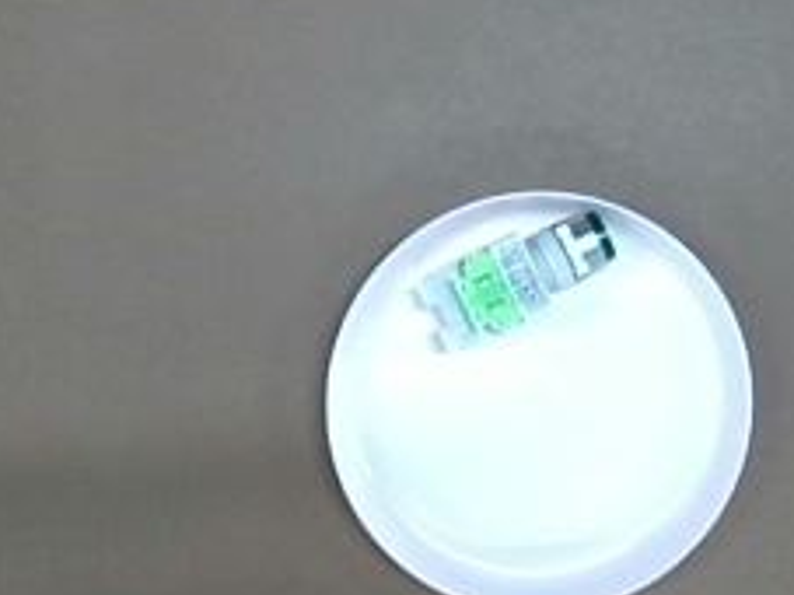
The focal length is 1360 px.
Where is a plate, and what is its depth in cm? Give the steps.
Pixel: (536, 470)
Endpoints: (327, 404), (750, 404)
Span in the image = 750 - 327 = 423 px
Physical span ≈ 18.4 cm
Depth = focal length × physical span / span in the image = 1360 × 18.4 / 423 = 59.2 cm
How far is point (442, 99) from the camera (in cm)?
59.2
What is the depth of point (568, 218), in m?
0.576
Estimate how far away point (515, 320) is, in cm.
56.9
